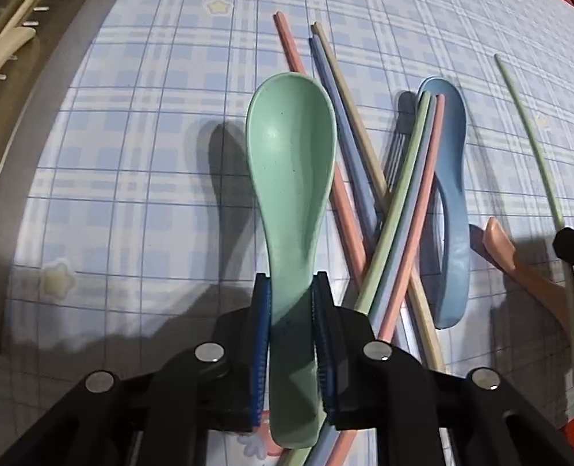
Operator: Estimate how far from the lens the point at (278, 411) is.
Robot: I'd estimate 11.0 cm.
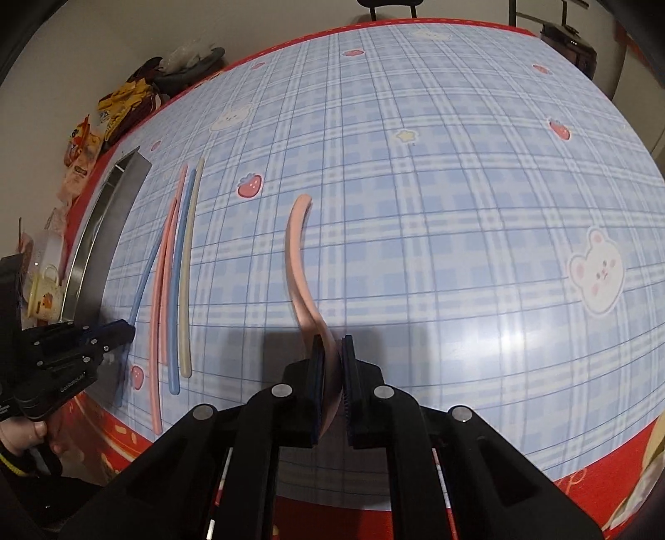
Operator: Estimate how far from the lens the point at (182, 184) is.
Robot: I'd estimate 23.9 cm.
